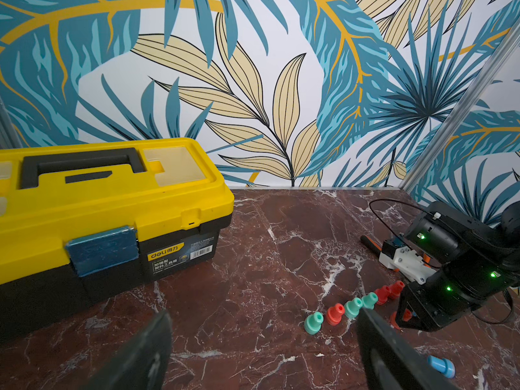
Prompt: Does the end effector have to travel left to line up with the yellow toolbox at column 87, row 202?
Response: Yes.

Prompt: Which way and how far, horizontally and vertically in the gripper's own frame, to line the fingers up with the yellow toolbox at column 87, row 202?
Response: 203 mm to the left and 33 mm down.

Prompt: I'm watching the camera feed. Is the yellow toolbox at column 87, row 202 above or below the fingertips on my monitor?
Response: Above.

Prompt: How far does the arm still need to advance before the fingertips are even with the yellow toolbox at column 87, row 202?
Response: 157 mm.

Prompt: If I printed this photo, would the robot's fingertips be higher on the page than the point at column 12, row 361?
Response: Yes.

